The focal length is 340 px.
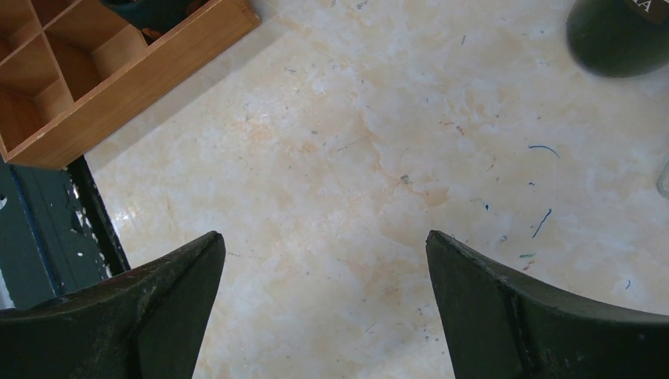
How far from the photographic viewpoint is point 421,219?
0.27m

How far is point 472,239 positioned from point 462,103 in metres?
0.10

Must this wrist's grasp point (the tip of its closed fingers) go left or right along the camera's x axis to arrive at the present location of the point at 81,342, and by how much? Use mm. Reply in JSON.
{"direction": "left", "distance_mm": 43}

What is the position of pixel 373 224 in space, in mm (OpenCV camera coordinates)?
(31, 26, 274)

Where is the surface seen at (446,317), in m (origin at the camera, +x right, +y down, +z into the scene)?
(0.041, 0.046, 0.125)

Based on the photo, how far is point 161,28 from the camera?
274 millimetres

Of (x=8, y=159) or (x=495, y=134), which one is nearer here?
(x=495, y=134)

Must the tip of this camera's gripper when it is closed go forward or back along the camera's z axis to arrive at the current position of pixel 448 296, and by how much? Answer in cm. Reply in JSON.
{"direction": "back", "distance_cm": 2.7}

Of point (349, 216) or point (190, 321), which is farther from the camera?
point (349, 216)

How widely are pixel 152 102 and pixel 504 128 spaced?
318 mm

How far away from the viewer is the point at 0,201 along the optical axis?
358 millimetres

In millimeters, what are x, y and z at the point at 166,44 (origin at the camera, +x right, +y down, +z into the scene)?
(-139, -121, 278)

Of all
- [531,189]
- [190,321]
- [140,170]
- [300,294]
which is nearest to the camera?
[190,321]

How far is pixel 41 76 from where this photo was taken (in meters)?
0.34

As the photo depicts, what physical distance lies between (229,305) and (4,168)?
29.7 cm

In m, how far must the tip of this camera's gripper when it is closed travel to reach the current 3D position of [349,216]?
0.13

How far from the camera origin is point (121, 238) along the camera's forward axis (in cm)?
33.1

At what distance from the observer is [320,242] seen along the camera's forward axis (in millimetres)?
283

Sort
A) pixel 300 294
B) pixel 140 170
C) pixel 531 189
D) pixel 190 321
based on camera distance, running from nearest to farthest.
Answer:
pixel 190 321, pixel 531 189, pixel 300 294, pixel 140 170

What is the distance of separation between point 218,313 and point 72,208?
0.19 meters

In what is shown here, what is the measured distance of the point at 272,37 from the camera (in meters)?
0.31

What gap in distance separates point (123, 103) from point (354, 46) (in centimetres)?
21.6

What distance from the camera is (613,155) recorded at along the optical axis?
238mm

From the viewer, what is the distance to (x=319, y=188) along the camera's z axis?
0.29 metres

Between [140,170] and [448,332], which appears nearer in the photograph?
[448,332]

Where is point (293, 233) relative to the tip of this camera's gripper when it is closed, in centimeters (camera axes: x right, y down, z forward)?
(-3.1, 1.5, 14.0)

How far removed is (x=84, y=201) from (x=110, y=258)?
0.220 feet
